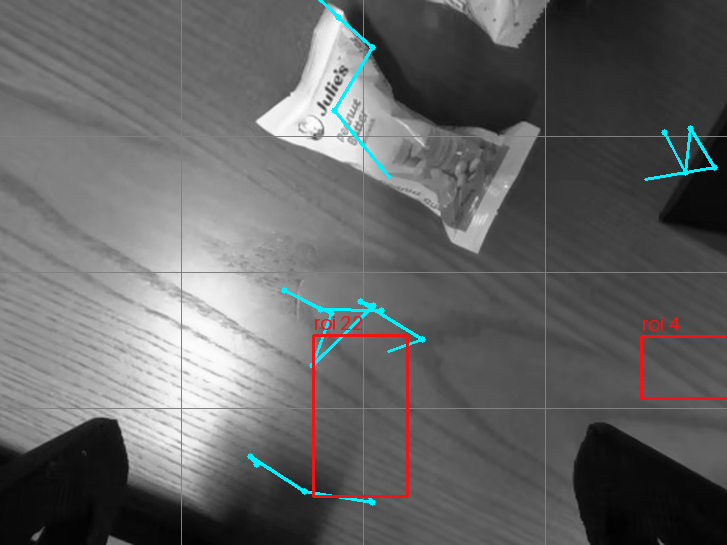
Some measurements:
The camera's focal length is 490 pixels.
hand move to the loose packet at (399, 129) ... right: 2.3 cm, up: 3.5 cm, forward: 14.6 cm
